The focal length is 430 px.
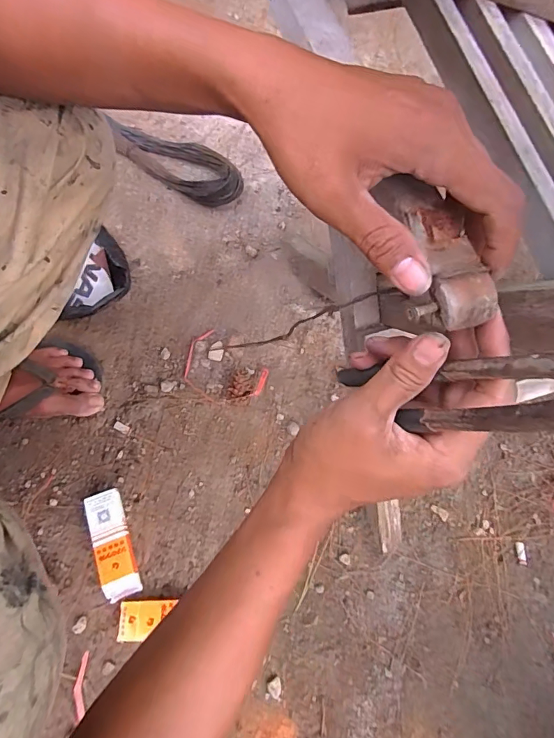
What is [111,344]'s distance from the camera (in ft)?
2.13

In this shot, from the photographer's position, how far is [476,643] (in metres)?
0.56

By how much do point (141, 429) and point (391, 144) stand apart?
52.5 centimetres

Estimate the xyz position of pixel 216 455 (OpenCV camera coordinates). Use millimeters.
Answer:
(-85, 115, 610)

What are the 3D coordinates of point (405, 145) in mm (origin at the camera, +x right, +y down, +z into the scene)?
(58, -102, 188)

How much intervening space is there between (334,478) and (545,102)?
0.28 meters

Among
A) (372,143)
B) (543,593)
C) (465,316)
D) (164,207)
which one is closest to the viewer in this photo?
(372,143)

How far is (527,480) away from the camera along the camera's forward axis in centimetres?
62.9

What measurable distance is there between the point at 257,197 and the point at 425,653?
71.3 centimetres

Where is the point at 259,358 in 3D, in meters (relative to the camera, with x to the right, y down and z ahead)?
(-0.028, -0.019, 0.660)

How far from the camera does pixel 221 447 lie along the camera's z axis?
0.61 meters

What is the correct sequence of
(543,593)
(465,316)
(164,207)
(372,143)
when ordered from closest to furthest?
1. (372,143)
2. (465,316)
3. (543,593)
4. (164,207)

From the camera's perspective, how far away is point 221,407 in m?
0.63

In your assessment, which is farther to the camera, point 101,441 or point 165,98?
point 101,441

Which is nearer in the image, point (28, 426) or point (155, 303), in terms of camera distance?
point (28, 426)

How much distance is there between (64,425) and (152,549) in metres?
0.21

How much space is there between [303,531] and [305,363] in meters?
0.42

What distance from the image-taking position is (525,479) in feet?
2.06

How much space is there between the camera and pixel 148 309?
2.221ft

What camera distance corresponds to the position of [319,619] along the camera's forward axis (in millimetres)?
553

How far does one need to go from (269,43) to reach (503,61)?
18.0 centimetres

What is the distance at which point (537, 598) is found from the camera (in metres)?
0.58
